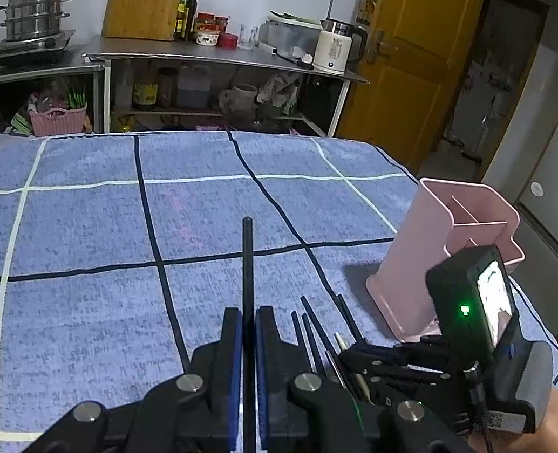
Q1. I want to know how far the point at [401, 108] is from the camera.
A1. 172.8cm

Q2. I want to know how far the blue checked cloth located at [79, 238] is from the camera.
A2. 30.9cm

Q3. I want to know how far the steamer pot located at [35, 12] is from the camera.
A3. 75.6cm

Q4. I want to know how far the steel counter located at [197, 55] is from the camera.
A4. 108.2cm

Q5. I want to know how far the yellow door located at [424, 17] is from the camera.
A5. 137.6cm

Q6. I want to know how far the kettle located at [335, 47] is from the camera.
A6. 123.9cm

